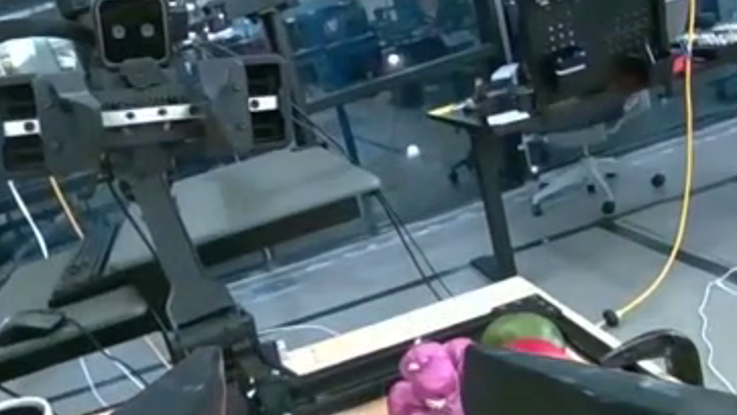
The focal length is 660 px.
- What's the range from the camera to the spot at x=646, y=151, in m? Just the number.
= 4.050
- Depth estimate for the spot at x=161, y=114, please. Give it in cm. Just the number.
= 40.4
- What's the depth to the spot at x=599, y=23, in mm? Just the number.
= 2457
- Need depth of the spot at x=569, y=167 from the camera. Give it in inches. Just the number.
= 154.2
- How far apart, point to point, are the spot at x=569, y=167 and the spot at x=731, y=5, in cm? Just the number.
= 107.9
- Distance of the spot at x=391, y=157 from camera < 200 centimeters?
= No
